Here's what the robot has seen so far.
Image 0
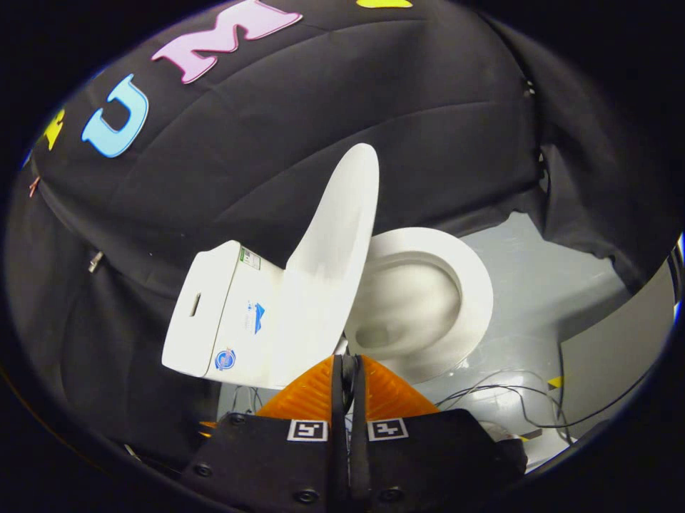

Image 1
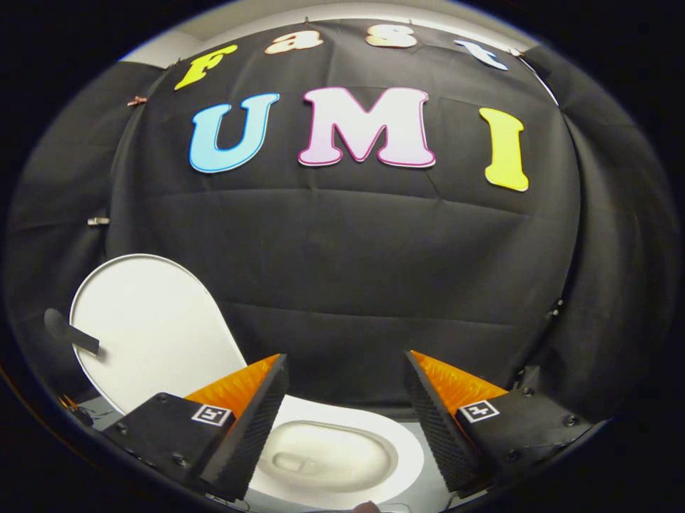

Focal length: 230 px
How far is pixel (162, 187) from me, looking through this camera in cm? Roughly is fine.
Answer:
65 centimeters
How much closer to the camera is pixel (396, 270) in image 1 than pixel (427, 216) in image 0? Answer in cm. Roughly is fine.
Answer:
22 centimeters
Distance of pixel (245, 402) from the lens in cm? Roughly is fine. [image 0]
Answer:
93 centimeters
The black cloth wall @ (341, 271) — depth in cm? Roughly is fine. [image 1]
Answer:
63 centimeters
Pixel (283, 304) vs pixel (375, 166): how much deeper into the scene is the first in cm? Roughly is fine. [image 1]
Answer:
13 centimeters
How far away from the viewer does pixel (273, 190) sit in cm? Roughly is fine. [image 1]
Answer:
60 centimeters
